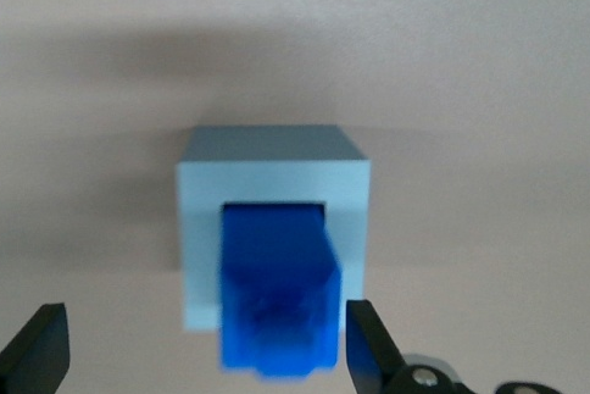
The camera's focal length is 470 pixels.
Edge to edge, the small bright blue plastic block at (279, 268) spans 4cm.
